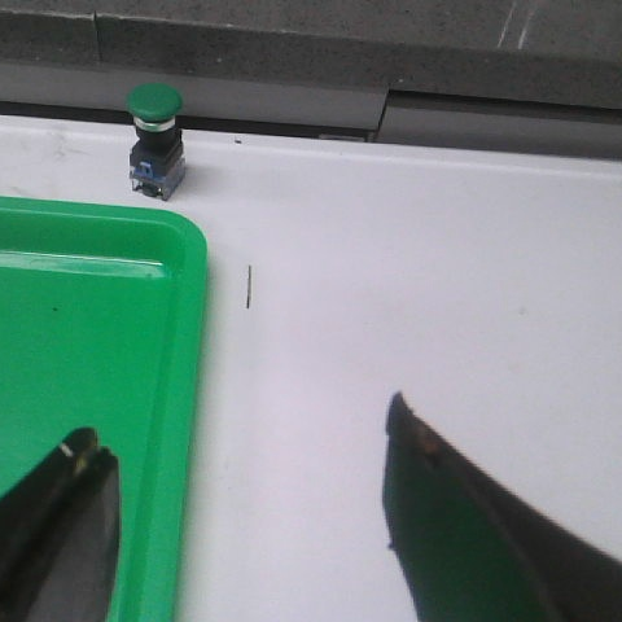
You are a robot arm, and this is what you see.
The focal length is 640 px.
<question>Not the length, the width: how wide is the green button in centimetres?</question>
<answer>3.6 cm.</answer>
